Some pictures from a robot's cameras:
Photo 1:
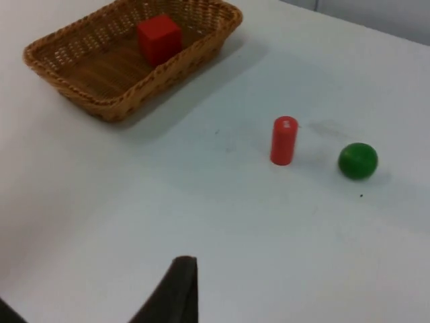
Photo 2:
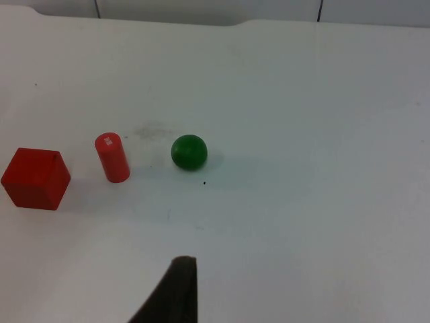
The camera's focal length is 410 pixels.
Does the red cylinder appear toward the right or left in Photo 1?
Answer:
right
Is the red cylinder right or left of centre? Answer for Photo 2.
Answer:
left
